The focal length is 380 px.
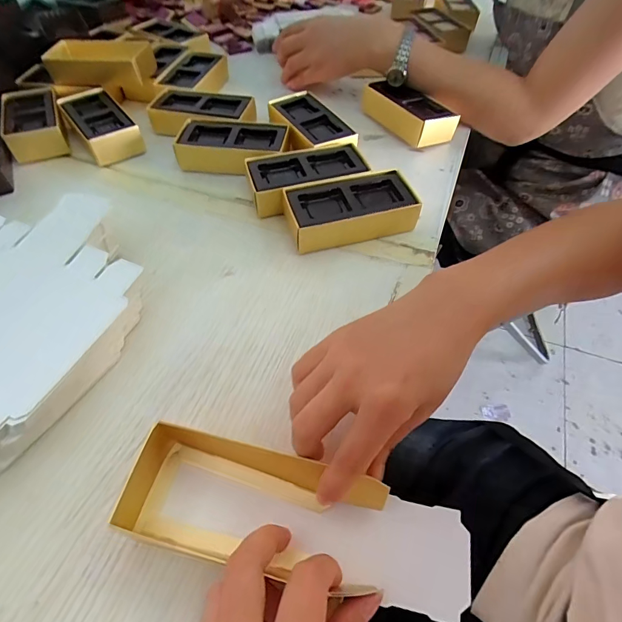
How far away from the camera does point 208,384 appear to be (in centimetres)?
26.9

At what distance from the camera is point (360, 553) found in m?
0.209

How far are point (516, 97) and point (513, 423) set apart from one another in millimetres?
838

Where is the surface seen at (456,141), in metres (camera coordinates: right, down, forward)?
(0.177, -0.205, 0.462)

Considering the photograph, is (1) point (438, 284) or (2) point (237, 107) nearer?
(1) point (438, 284)

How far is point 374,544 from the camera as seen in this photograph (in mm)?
211

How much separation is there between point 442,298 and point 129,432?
0.701ft

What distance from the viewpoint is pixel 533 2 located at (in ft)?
1.758

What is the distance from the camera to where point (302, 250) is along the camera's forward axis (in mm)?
341

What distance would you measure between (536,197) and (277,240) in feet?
1.757

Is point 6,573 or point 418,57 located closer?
point 6,573

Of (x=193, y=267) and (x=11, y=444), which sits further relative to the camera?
(x=193, y=267)

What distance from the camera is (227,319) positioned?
30.4 centimetres

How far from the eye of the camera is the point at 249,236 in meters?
0.364

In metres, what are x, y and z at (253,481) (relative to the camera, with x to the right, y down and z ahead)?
(-0.035, 0.104, 0.232)

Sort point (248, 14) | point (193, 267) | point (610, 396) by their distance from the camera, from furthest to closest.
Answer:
point (610, 396)
point (248, 14)
point (193, 267)

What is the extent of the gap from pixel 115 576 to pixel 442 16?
847 mm

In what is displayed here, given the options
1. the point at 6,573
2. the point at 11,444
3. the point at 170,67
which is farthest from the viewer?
the point at 170,67

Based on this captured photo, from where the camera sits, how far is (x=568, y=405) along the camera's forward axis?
3.366 feet

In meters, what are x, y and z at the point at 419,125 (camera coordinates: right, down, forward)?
(0.121, -0.208, 0.427)

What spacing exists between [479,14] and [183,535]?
0.874m

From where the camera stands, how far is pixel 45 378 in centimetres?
24.6

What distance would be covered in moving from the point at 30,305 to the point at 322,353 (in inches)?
8.84
